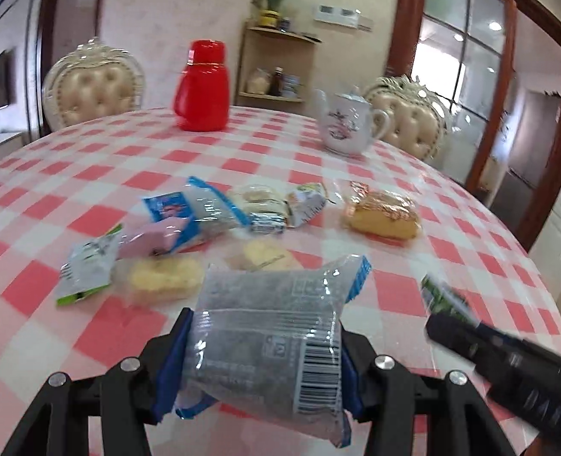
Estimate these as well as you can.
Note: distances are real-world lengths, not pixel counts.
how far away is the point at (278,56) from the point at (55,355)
I'd say 60.3 inches.
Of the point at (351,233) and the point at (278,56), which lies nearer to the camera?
The point at (351,233) is closer.
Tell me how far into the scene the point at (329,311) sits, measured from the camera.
Estimated at 3.3 inches.
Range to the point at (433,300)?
I'd say 5.6 inches.
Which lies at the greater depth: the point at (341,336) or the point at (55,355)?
The point at (55,355) is deeper.
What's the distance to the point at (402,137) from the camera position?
Roughly 47.9 inches.
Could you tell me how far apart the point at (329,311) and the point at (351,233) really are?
9.6 inches or so.
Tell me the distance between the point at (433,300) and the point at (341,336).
Somewhere around 3.7 inches.
